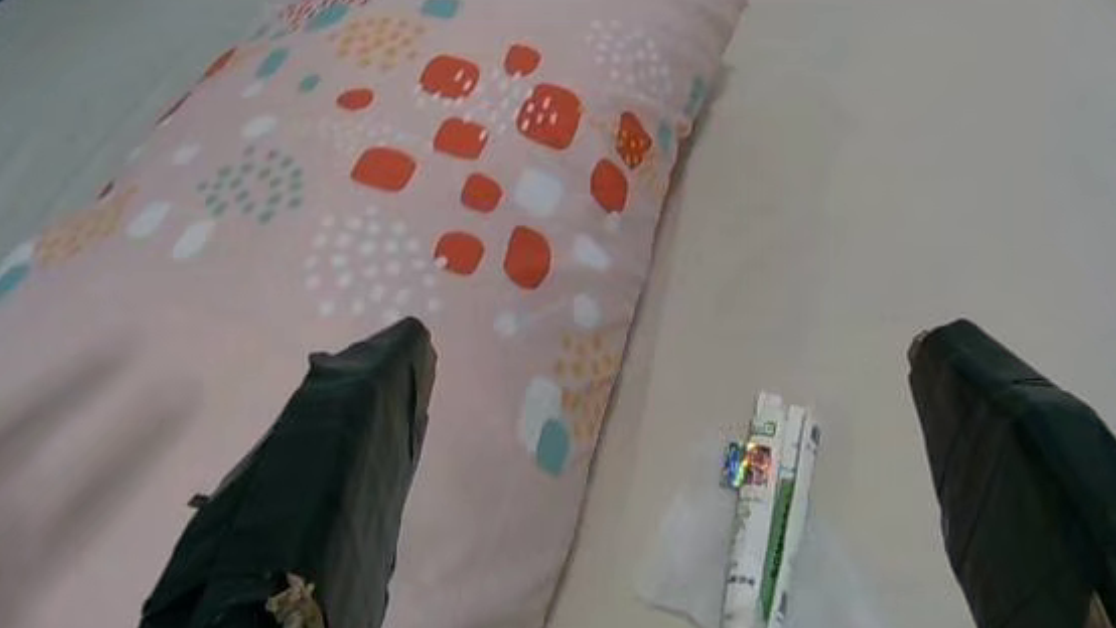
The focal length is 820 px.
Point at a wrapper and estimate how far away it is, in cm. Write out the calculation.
Position in the image: (768, 534)
Edge pixels: (734, 534), (801, 545)
Size in pixels = √((801 − 734)² + (545 − 534)²) = 68 px
True size ≈ 3.1 cm
Distance from the camera = focal length × true size / size in pixels = 820 × 3.1 / 68 = 37.4 cm
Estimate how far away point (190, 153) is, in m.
0.429
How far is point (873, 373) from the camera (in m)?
0.458
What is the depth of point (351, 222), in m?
0.375
